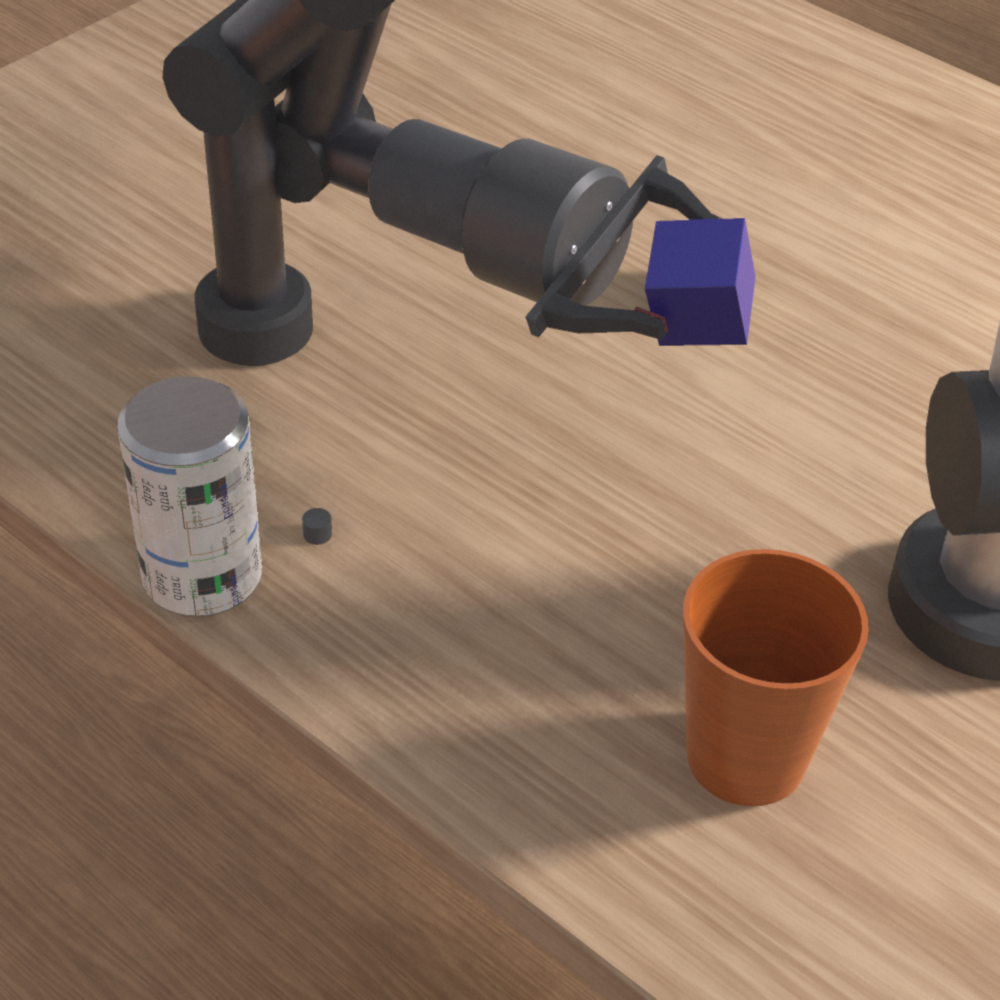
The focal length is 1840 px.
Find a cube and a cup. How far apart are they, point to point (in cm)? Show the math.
Cube: pixel (701, 281), depth ≈ 92.9 cm
Cup: pixel (768, 641), depth ≈ 92.9 cm
Gap in the image plane ≈ 18.5 cm
Depth gap = 92.9 - 92.9 = 0.0 cm
Total distance = √(gap in the image plane² + depth gap²) = √(18.5² + 0.0²) = 18.5 cm
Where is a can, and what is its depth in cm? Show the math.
Position in the image: (192, 494)
Opposite edges: (179, 377), (200, 615)
Span in pixels = √((200 - 179)² + (615 - 377)²) = 239 px
True span ≈ 13.2 cm
Distance from the camera = focal length · true span / span in pixels = 1840 · 13.2 / 239 = 101.6 cm
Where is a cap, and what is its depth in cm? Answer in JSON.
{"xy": [317, 526], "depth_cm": 103.1}
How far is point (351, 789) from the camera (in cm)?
94.4
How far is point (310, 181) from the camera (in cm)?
107.7
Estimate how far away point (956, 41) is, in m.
3.041
